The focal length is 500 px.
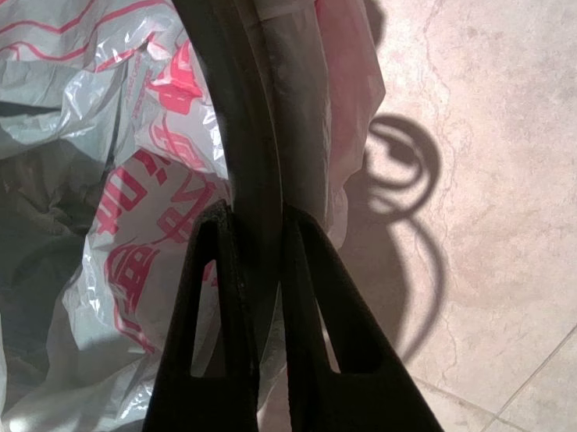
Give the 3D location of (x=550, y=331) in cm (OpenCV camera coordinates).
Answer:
(21.3, 9.5, 44.2)

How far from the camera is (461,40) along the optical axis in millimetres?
367

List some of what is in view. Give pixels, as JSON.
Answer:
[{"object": "ring", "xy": [240, 111]}]

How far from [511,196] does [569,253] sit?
2.65 inches

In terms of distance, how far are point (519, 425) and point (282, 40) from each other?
47.8 centimetres

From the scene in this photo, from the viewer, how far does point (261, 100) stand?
105 millimetres

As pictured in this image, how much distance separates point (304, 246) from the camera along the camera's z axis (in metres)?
0.11

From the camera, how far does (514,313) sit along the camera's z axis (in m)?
0.44

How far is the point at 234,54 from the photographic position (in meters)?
0.10

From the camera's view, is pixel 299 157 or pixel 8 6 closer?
pixel 299 157

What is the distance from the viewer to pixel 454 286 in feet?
1.42

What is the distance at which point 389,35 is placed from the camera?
0.37 metres

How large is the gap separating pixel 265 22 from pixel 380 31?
279 mm

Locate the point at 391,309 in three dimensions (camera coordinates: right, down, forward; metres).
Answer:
(0.087, 0.080, 0.446)

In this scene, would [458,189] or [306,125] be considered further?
[458,189]

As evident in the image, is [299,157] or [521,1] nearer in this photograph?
[299,157]

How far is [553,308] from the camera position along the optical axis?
434mm

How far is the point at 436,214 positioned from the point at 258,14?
0.33 metres
